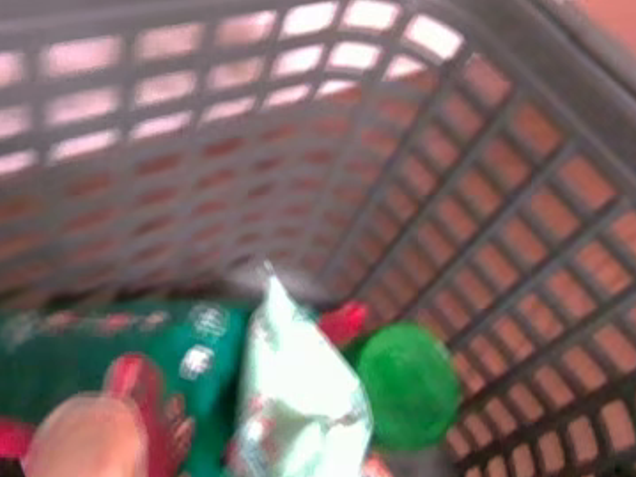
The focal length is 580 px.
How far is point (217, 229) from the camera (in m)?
0.35
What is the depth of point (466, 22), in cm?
27.6
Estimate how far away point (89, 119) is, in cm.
23.4
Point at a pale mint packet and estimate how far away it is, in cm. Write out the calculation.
Position in the image: (296, 410)
Opposite edges: (237, 399), (370, 419)
Span in pixels = √((370 - 237)² + (419 - 399)²) = 134 px
Physical span ≈ 6.3 cm
Distance = focal length × physical span / span in pixels = 580 × 6.3 / 134 = 27.3 cm
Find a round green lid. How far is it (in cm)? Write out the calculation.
Position in the image: (408, 385)
Opposite edges: (389, 325), (428, 446)
Span in pixels = √((428 - 389)² + (446 - 325)²) = 127 px
Physical span ≈ 6.6 cm
Distance = focal length × physical span / span in pixels = 580 × 6.6 / 127 = 30.1 cm
